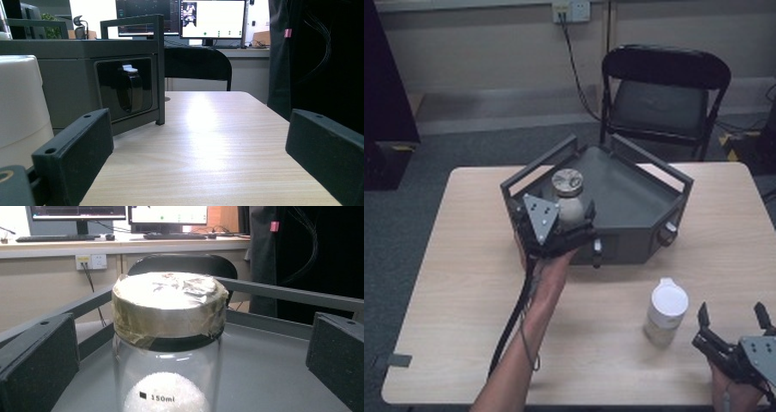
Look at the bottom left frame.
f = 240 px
Is the jar at x=166, y=354 nearer to the camera than the spot at x=350, y=220, or the other way round? Answer: The jar at x=166, y=354
Could you estimate how far the spot at x=107, y=384 is from the camera? (Unit: centimetres) Answer: 21 centimetres
Which one is closer to the lens, the spot at x=249, y=269 or the spot at x=63, y=287, in this image? Answer: The spot at x=63, y=287
How far from the jar at x=166, y=354 is the spot at x=107, y=384? (Unit: centimetres) Answer: 13 centimetres
Can you tell how far the spot at x=335, y=331 is from the camera? (Unit: centimetres) Answer: 8 centimetres
